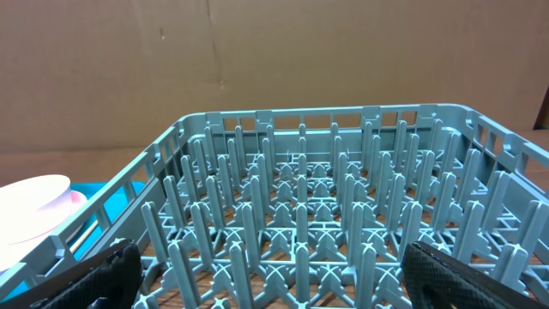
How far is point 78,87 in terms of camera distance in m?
0.597

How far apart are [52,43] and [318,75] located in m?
0.542

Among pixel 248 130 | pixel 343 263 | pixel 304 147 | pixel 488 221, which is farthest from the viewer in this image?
pixel 248 130

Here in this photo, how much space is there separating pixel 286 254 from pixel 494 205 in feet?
0.806

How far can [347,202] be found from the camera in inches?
12.33

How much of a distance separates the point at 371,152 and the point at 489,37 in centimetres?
34.7

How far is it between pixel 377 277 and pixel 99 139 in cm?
65.9

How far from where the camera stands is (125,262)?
8.5 cm

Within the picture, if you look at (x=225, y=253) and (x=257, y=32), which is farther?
(x=257, y=32)

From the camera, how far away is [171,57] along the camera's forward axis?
557 mm

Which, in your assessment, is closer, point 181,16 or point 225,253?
point 225,253

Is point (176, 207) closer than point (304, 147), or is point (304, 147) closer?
point (176, 207)

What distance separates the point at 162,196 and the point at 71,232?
14.9 cm

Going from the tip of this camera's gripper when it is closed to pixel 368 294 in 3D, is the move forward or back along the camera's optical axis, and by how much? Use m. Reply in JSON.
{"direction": "forward", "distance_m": 0.138}

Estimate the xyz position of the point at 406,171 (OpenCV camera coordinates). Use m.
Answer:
(0.207, 0.028, 0.428)

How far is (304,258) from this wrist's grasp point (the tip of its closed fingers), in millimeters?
133

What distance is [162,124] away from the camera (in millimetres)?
624

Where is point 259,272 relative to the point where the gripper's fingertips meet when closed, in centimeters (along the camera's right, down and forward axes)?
(-1.3, 9.1, 19.8)

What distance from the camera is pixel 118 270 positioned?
0.082 meters

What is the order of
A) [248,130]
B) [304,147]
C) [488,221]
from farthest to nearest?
1. [248,130]
2. [304,147]
3. [488,221]

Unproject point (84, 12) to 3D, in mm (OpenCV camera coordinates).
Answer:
(-360, -270, 529)

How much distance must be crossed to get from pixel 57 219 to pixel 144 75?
1.062 feet

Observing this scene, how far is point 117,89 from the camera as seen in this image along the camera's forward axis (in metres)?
0.593

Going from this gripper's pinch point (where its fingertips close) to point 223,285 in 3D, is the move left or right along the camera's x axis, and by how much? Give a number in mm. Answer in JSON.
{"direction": "left", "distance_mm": 48}

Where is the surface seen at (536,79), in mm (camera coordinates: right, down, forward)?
(525, -146, 548)

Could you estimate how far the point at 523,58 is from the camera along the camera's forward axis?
20.94 inches

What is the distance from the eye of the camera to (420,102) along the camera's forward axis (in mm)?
577
